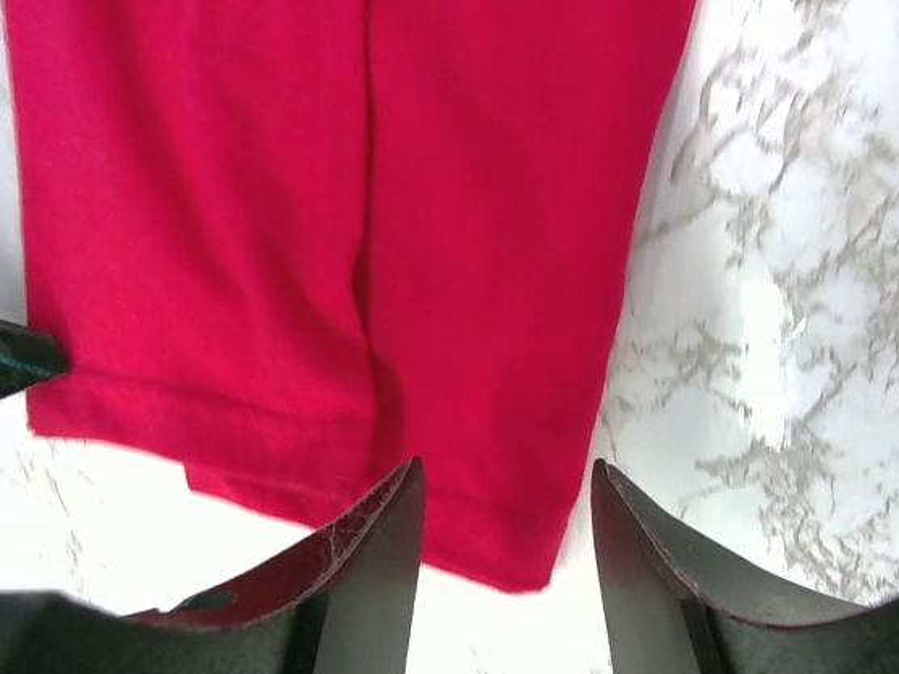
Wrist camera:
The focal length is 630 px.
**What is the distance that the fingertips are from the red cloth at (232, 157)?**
4.8 in.

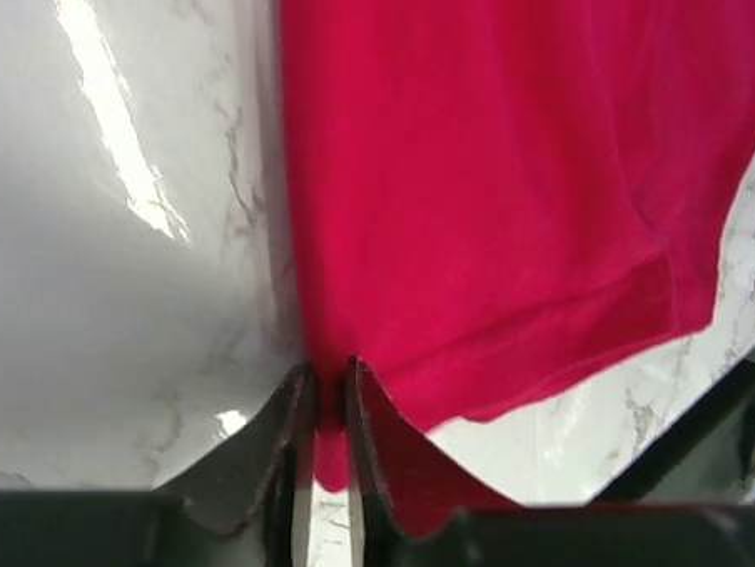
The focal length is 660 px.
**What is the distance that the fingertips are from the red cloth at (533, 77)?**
3.4 in.

